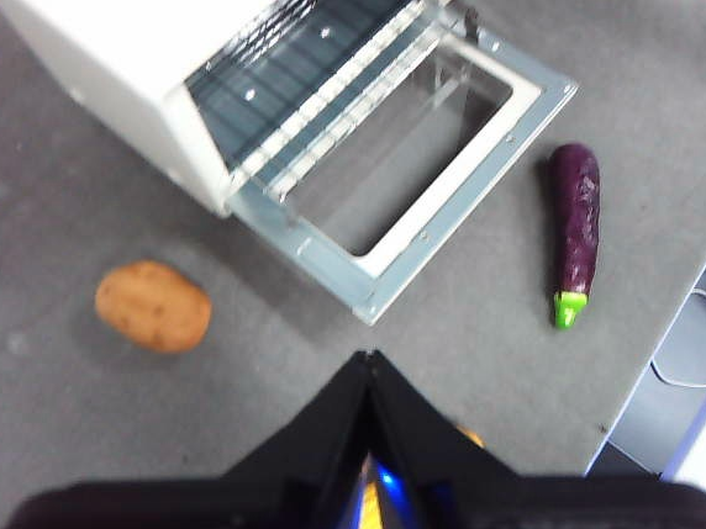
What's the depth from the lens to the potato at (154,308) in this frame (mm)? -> Around 436mm.
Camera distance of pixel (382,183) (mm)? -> Around 522mm.
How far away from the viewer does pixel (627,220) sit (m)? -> Around 0.506m.
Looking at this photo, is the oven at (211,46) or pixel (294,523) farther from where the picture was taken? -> The oven at (211,46).
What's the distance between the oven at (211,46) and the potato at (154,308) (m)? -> Around 0.207m.
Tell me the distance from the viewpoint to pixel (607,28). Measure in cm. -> Around 57.3cm.
